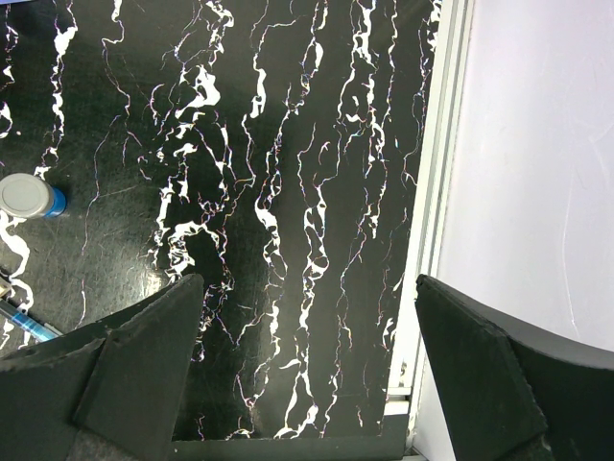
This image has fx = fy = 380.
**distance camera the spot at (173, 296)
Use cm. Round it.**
The spot at (173, 296) is at a depth of 12 cm.

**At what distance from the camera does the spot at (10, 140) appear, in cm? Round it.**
The distance from the camera to the spot at (10, 140) is 32 cm.

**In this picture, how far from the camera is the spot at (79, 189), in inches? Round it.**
Looking through the camera, the spot at (79, 189) is about 13 in away.

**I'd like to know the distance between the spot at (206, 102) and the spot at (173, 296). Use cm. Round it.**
Straight-line distance, the spot at (206, 102) to the spot at (173, 296): 30 cm.

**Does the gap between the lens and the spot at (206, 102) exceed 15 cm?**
yes

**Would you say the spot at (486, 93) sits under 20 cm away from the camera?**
no

